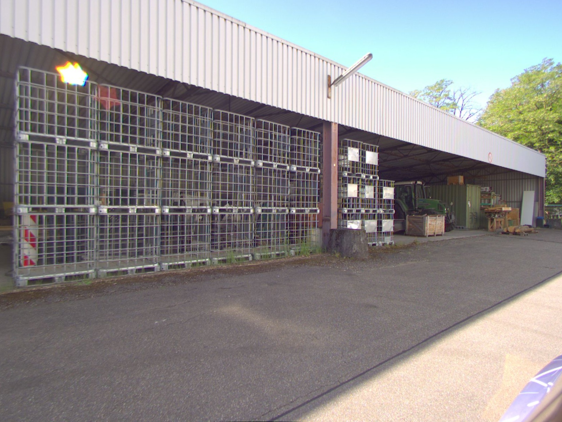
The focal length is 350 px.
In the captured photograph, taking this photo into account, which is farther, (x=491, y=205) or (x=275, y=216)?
(x=491, y=205)

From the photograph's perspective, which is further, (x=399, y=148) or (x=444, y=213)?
(x=399, y=148)

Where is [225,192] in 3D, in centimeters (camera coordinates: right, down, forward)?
(-149, -48, 922)

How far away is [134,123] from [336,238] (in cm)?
612

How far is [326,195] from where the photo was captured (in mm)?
11013

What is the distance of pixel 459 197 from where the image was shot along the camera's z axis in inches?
918

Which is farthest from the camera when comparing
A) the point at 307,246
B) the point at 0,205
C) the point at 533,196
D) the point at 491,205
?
the point at 533,196

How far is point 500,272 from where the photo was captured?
8122 mm

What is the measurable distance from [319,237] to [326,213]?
2.43ft

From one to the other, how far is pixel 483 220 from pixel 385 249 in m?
16.7

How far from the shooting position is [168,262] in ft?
23.2

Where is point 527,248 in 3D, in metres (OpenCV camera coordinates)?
(8.72, 1.27, 12.91)

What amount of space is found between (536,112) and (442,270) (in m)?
35.3

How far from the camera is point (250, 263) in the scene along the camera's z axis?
8405 mm

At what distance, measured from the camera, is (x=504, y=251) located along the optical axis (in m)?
11.9

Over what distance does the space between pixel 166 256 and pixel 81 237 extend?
5.98 feet

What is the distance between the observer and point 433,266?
875 cm

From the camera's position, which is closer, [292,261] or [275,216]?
[292,261]

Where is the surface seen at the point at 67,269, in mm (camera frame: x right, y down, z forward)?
(-4011, 1052, 6339)

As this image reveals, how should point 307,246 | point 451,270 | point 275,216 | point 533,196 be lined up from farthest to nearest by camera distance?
point 533,196 → point 275,216 → point 307,246 → point 451,270

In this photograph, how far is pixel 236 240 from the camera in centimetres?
946

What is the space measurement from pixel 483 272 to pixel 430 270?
3.82ft

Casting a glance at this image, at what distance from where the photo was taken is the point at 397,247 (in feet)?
40.9
